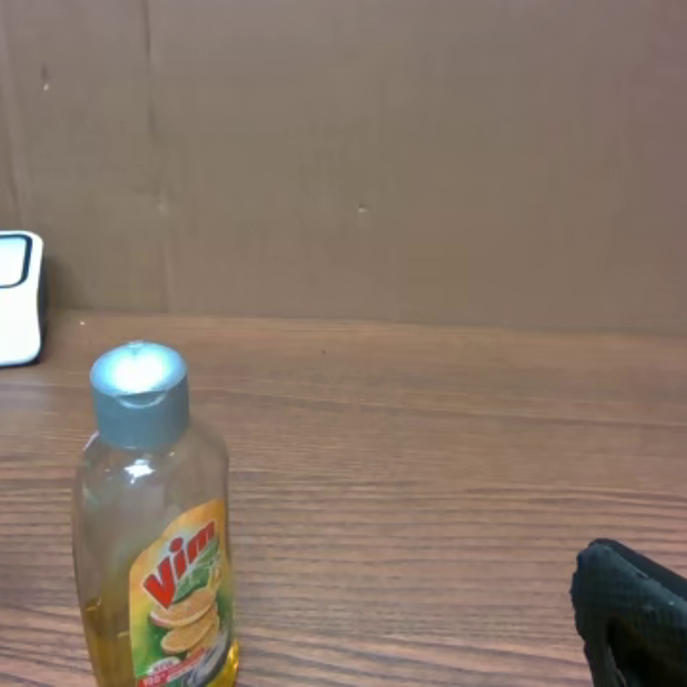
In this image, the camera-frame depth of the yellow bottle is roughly 8 in.
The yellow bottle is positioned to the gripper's left.
